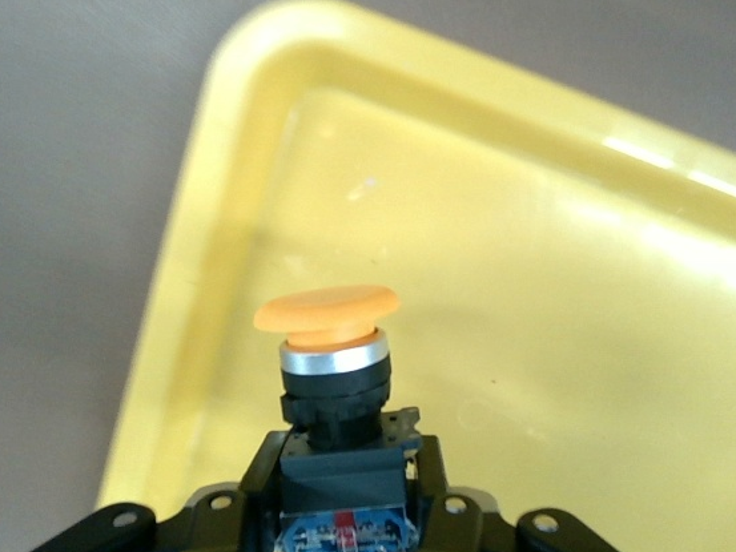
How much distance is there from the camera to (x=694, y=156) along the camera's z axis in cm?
17.8

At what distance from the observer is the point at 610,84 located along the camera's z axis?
0.194m

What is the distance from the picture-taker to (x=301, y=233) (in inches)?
8.24

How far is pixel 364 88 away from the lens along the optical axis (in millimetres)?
190

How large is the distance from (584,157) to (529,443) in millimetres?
127

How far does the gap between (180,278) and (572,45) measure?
0.169m

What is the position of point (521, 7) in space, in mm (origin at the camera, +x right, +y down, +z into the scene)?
(57, -100, 188)

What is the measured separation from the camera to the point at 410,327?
218 mm

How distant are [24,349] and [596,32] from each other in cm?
26.5

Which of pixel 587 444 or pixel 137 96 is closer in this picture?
pixel 137 96

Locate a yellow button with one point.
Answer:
(333, 342)

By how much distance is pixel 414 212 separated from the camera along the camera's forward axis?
20.6 centimetres

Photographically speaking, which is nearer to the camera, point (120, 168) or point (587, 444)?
point (120, 168)

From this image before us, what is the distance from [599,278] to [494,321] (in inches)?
1.86

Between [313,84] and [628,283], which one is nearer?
[313,84]

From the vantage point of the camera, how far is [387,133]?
0.200 meters

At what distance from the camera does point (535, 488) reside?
235 millimetres

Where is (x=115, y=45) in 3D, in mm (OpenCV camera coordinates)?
(-94, -86, 194)
